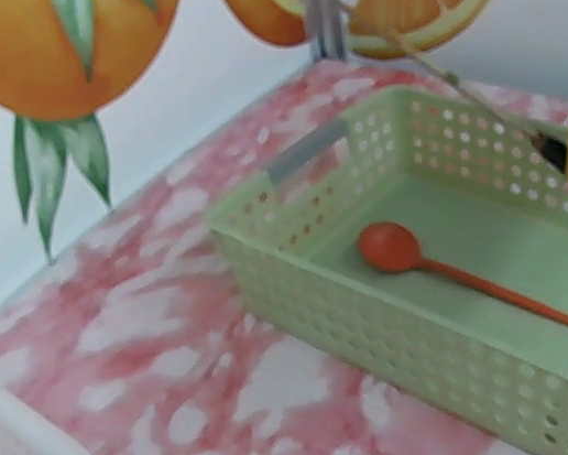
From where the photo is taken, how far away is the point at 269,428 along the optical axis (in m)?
0.432

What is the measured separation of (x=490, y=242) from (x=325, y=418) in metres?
0.189

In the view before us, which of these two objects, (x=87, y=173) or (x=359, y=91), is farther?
(x=359, y=91)

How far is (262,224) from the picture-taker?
512 millimetres

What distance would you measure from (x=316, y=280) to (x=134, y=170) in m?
0.345

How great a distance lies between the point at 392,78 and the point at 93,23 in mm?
321

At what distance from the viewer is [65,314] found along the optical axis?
0.565m

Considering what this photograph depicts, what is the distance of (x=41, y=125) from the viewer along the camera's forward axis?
0.622 meters

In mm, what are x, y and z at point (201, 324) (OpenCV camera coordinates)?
(-58, 67, 521)

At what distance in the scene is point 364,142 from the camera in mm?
569

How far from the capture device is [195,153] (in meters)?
0.730

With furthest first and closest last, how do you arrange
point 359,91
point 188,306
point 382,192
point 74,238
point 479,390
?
point 359,91 → point 74,238 → point 382,192 → point 188,306 → point 479,390

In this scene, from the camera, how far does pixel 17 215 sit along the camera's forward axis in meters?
0.621

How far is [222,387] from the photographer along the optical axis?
46.7 cm

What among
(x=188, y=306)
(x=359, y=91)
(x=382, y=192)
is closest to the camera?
(x=188, y=306)

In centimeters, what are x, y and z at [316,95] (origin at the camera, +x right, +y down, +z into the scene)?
(3.3, -14.2, 78.8)

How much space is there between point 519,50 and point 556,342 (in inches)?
16.59

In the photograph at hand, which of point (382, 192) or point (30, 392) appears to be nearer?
point (30, 392)

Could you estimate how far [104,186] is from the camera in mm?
695

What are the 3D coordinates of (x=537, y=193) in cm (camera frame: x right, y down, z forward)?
(18.6, -2.9, 53.0)

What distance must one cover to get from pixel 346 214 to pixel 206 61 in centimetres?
28.4

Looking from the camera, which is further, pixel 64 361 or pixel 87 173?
pixel 87 173

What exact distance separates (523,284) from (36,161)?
41.6 centimetres
